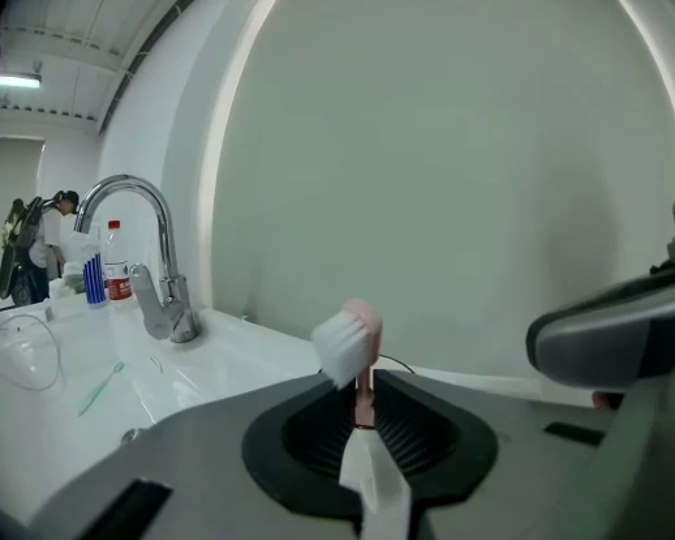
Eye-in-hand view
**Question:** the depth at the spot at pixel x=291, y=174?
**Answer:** Looks like 42.8 cm.

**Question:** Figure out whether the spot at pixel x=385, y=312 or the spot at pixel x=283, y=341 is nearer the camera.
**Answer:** The spot at pixel x=283, y=341, by the look of it.

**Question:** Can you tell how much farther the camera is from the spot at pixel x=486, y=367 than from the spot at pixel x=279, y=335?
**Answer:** By about 4.2 cm.

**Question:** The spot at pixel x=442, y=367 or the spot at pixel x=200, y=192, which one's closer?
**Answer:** I'd say the spot at pixel x=442, y=367.

